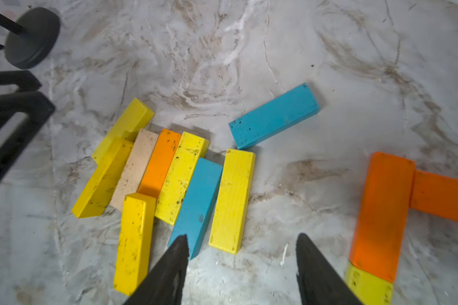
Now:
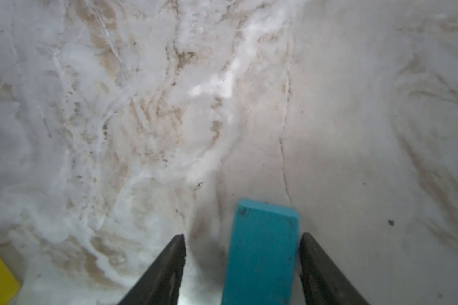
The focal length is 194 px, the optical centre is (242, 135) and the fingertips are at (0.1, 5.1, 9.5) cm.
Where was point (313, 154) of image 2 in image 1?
[279, 44]
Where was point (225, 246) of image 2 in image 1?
[240, 85]
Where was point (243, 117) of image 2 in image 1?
[248, 35]
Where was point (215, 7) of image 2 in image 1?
out of view
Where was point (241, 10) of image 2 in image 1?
out of view
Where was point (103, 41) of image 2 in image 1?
[187, 16]
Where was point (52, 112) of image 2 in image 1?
[166, 47]
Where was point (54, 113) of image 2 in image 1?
[167, 47]
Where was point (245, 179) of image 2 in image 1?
[249, 59]
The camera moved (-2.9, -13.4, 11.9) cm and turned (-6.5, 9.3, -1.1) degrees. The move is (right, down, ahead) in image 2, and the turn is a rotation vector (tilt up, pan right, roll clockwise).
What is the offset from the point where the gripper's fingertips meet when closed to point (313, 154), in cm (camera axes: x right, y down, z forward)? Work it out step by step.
Same point in image 1: (279, 44)
Lens distortion: small, but non-square pixels can throw off triangulation
Depth by eye ≈ 10.3 cm
Right of the camera = (x - centre x) · depth / focal length = (313 - 242) · 10.3 / 194 = 3.8 cm
Down from the camera = (y - centre y) · depth / focal length = (154 - 135) · 10.3 / 194 = 1.0 cm
From the fingertips = (right, down, depth) - fingertips = (3.8, 1.0, 10.3) - (0.1, 5.1, 9.5) = (3.7, -4.1, 0.8) cm
Would closing now pinch that exact spot? no
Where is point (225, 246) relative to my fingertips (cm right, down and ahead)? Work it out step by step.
Same point in image 1: (240, 85)
Lens distortion: small, but non-square pixels can throw off triangulation
Depth by eye ≈ 10.1 cm
Right of the camera ≈ -0.9 cm
Down from the camera ≈ 5.4 cm
From the fingertips = (right, down, depth) - fingertips = (-0.9, 5.4, 10.1) - (0.1, 5.1, 9.5) = (-1.0, 0.3, 0.6) cm
Would closing now pinch that exact spot? yes
